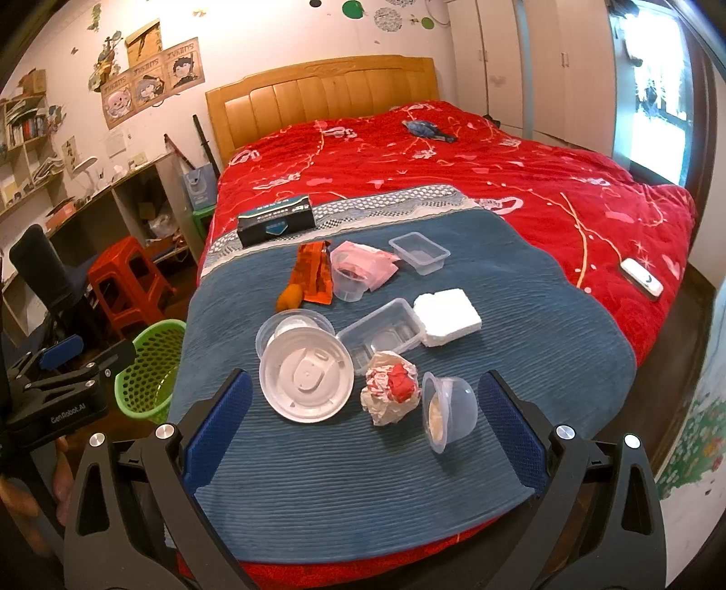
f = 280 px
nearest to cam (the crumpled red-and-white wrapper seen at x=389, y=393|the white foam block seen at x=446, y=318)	The crumpled red-and-white wrapper.
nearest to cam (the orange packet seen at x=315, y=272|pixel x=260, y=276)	The orange packet seen at x=315, y=272.
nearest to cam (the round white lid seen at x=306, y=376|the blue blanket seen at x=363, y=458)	The blue blanket.
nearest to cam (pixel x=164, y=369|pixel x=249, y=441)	Pixel x=249, y=441.
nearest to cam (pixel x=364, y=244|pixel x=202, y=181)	Pixel x=364, y=244.
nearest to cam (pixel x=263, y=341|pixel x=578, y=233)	Pixel x=263, y=341.
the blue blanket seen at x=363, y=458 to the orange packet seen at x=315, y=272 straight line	25 cm.
